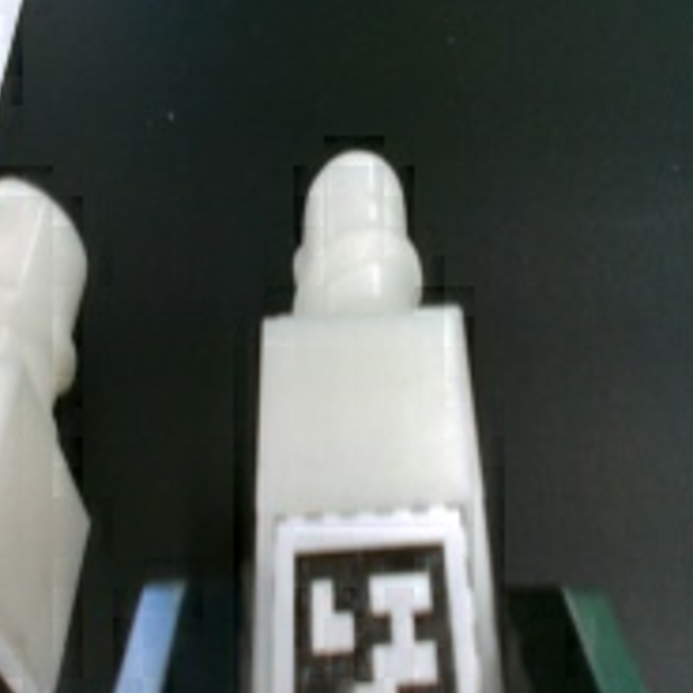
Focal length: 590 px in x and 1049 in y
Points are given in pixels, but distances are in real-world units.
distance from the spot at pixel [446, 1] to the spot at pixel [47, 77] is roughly 10.6 cm
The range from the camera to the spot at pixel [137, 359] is 12.2 cm.
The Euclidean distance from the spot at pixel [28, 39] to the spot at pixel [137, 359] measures 7.2 cm.
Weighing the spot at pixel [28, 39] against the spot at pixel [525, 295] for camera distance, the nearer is the spot at pixel [525, 295].
